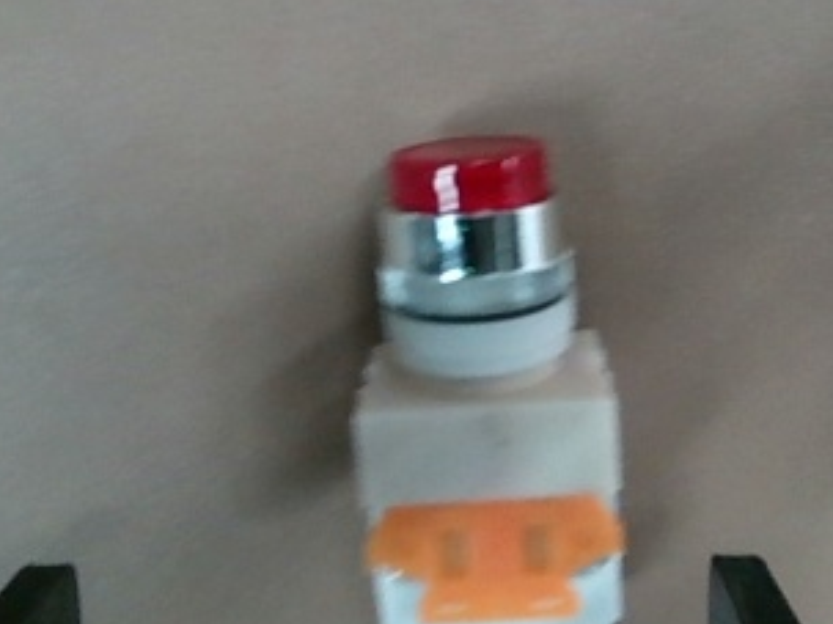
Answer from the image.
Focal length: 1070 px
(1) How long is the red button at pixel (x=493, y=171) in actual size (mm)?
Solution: 22 millimetres.
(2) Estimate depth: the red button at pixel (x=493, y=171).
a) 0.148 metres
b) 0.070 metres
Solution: a) 0.148 metres
